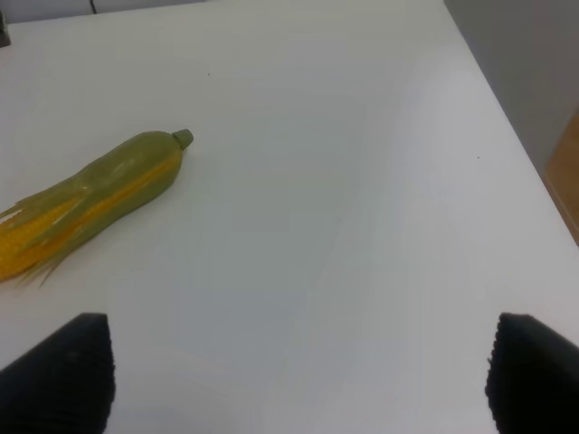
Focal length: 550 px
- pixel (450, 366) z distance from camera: 0.385 metres
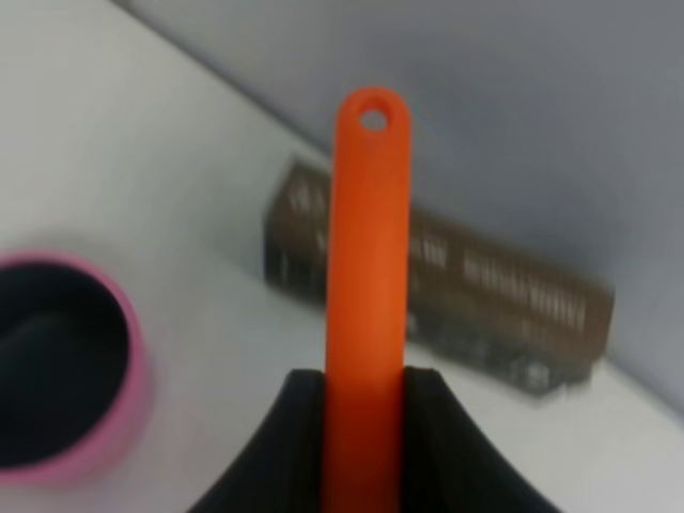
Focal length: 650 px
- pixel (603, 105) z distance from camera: 0.229 metres
